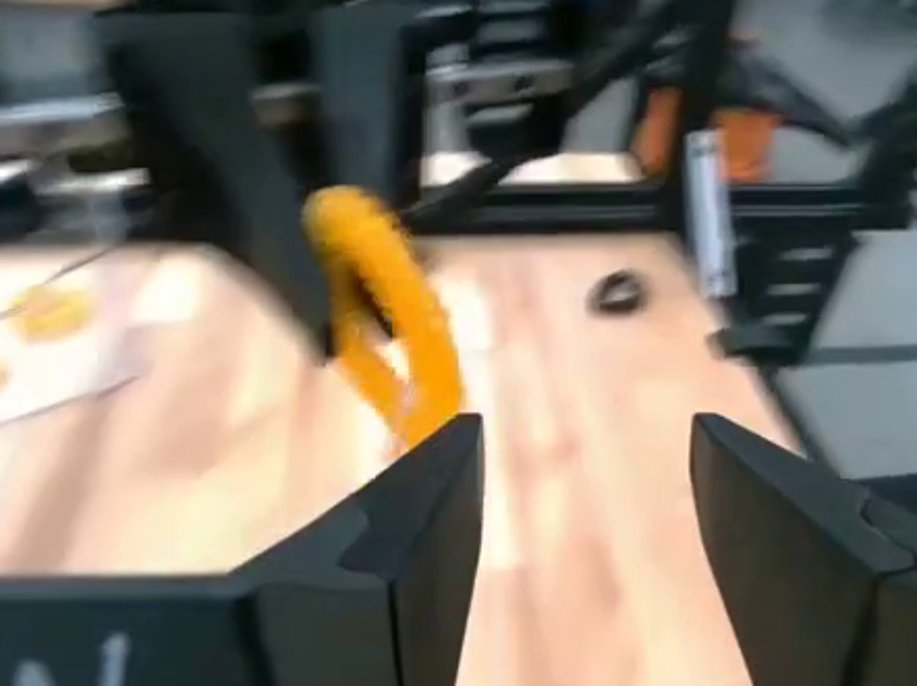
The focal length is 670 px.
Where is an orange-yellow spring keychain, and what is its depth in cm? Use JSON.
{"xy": [351, 229], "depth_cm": 12.8}
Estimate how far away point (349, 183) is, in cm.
14.6
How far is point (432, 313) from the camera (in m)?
0.128
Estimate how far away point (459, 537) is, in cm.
8.4
